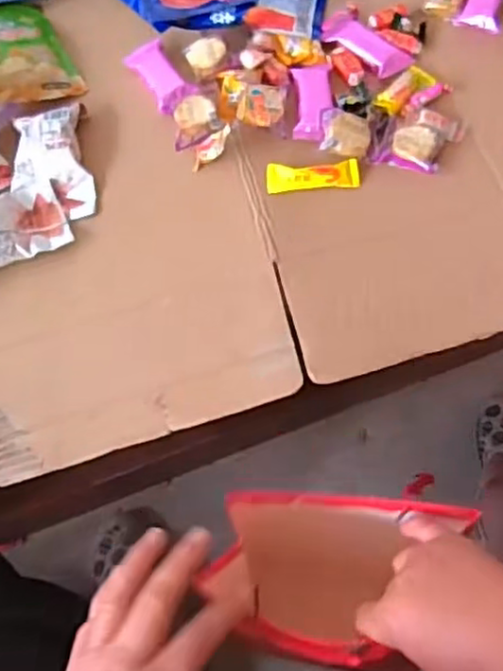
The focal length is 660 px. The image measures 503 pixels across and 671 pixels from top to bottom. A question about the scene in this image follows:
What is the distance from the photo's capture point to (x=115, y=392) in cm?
58.2

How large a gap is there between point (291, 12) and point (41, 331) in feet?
1.355

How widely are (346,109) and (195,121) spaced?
147mm

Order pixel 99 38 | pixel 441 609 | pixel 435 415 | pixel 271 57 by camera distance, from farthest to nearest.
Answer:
pixel 435 415 → pixel 99 38 → pixel 271 57 → pixel 441 609

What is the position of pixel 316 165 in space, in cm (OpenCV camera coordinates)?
(6.0, -15.9, 60.1)

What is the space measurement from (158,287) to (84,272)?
6.9 centimetres

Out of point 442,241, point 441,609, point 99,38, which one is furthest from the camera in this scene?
point 99,38

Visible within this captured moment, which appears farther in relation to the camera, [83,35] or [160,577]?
[83,35]

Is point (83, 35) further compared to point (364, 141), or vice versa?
point (83, 35)

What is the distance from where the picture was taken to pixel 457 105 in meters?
0.623

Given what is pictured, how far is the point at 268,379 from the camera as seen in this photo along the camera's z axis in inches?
22.38

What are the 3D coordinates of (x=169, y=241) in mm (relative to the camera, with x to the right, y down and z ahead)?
(-73, -86, 605)

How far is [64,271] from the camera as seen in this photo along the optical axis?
0.607 m

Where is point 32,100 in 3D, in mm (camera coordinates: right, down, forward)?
(-224, -241, 680)

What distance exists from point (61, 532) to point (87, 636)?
62.0 centimetres

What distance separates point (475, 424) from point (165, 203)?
57.6 cm

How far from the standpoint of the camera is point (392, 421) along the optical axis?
977 millimetres

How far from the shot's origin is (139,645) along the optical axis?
17.07 inches

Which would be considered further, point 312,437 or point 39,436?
point 312,437

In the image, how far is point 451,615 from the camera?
0.411m

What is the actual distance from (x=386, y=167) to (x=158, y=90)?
24.2 cm

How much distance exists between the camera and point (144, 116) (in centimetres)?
65.4

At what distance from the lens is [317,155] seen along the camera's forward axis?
60.5 centimetres
